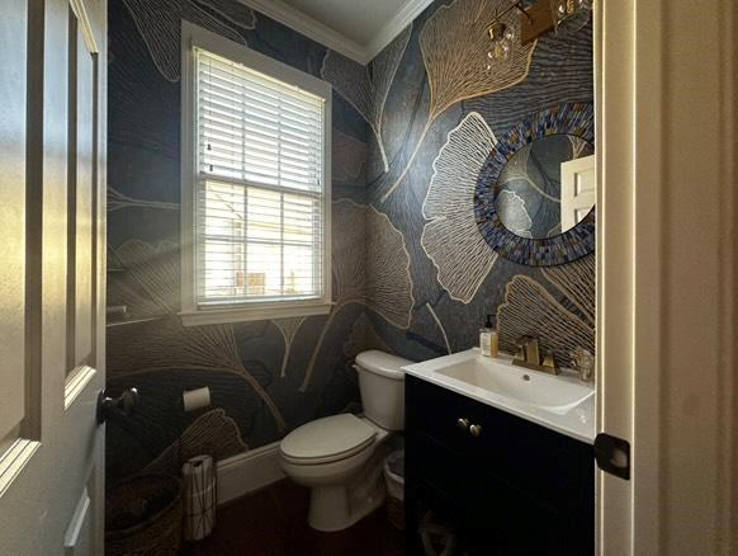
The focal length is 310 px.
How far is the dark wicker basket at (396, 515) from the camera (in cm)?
151.3
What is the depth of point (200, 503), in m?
1.451
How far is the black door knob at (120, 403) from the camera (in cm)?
73.9
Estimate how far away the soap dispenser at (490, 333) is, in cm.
141.9
